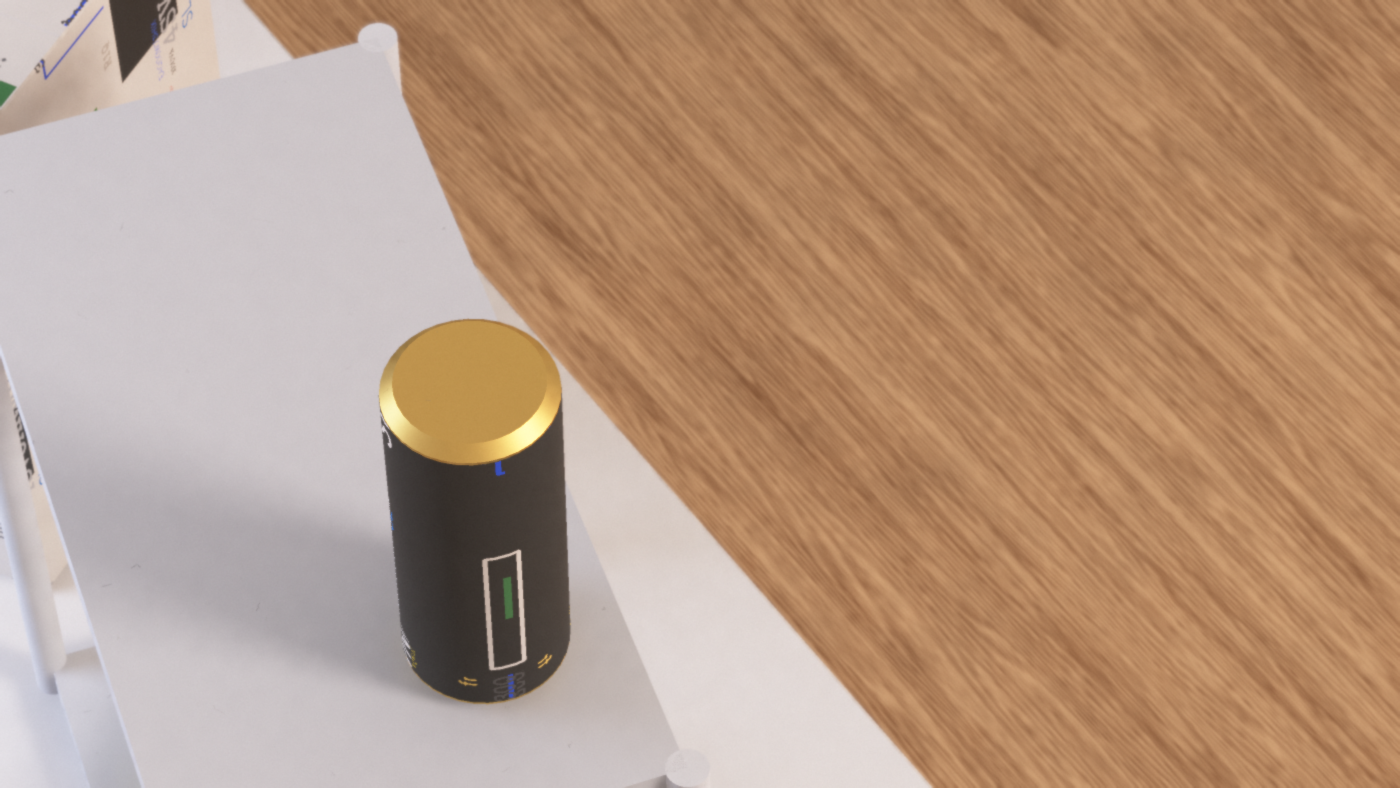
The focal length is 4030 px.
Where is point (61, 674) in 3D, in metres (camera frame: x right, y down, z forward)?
(-0.260, 0.114, 1.641)

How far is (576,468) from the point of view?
1.725 meters

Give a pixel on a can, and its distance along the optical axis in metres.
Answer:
[477, 508], 1.171 metres

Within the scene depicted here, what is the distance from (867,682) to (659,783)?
1163 mm

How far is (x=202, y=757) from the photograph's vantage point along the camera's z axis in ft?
4.086

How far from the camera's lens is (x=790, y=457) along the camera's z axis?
250.3cm

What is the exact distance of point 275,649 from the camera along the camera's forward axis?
127.0cm

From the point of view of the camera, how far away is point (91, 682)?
163.9cm

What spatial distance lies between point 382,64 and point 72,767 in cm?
37.0

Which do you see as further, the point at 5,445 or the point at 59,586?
the point at 59,586

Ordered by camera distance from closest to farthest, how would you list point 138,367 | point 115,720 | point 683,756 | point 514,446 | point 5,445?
point 514,446 < point 683,756 < point 138,367 < point 5,445 < point 115,720

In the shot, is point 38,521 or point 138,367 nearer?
point 138,367

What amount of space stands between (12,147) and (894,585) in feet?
3.691

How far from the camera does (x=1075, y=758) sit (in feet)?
7.775

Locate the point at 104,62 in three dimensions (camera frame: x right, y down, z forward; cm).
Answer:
(-22.9, -12.8, 155.1)

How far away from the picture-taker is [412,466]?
3.817 feet

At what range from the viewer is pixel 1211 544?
2464mm

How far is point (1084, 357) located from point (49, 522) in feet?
3.381
